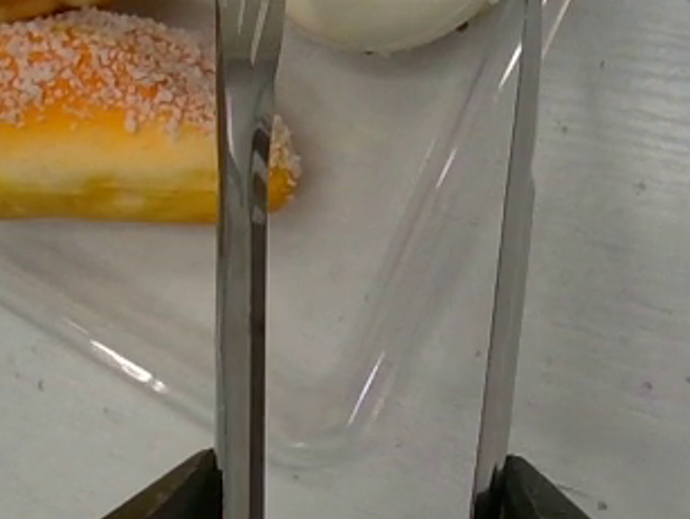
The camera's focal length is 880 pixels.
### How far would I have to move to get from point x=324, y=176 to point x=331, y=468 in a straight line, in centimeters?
8.4

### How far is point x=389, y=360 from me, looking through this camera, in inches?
9.7

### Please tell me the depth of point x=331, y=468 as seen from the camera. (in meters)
0.255

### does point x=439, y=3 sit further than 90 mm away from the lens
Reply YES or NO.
YES.

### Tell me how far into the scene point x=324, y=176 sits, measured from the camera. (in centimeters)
25.1

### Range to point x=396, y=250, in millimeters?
244

